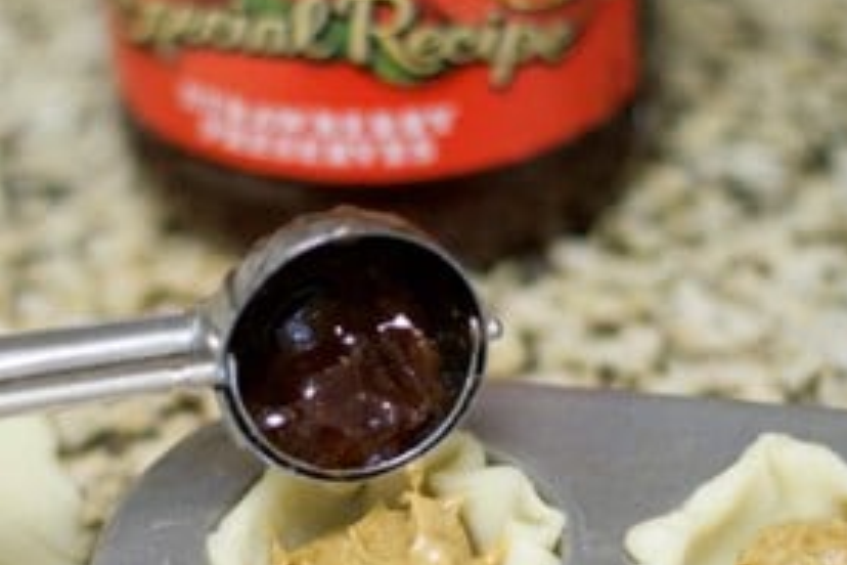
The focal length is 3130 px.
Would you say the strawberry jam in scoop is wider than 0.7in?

Yep

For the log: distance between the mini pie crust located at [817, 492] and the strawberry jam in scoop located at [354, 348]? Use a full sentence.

The 3D distance between the mini pie crust located at [817, 492] and the strawberry jam in scoop located at [354, 348] comes to 2.8in.

